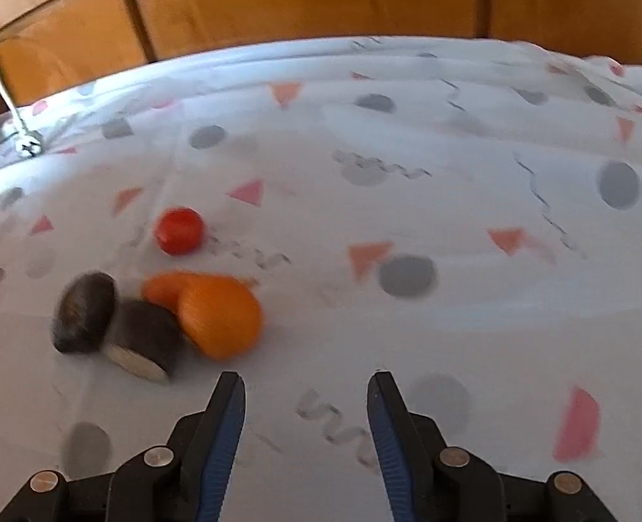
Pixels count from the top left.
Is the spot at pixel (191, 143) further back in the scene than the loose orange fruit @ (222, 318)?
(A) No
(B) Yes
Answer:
B
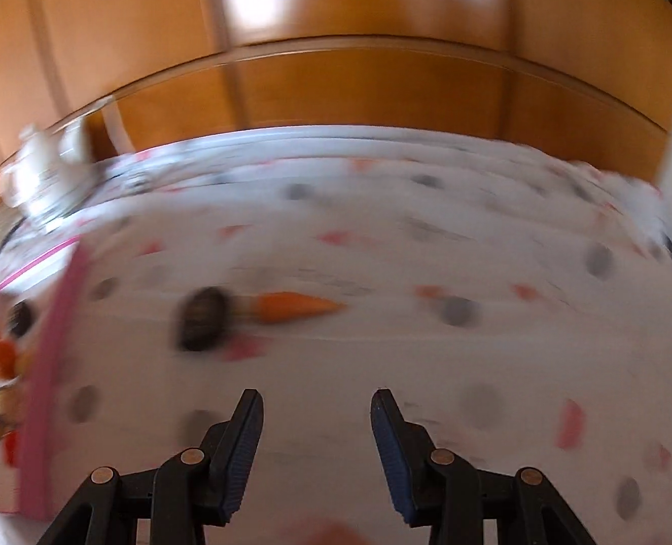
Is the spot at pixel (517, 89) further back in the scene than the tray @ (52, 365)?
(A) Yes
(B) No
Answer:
A
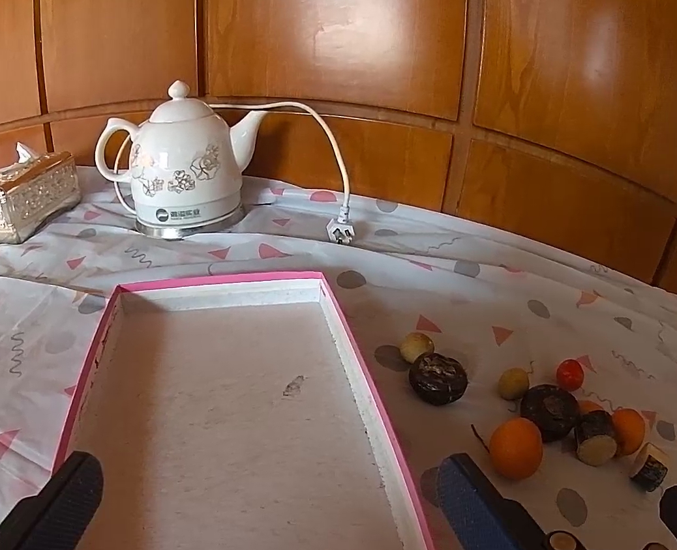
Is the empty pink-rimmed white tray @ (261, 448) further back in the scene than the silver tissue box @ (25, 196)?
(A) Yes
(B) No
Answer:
B
